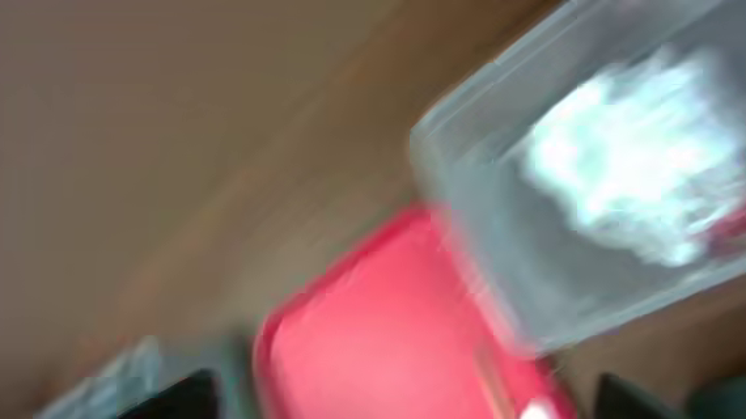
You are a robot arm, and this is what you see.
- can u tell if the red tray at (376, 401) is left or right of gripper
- From what I can see, left.
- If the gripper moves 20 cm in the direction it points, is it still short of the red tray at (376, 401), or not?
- yes
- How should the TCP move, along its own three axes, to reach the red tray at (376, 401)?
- The gripper should go 3.1 cm left, 26.0 cm down and 24.8 cm forward.
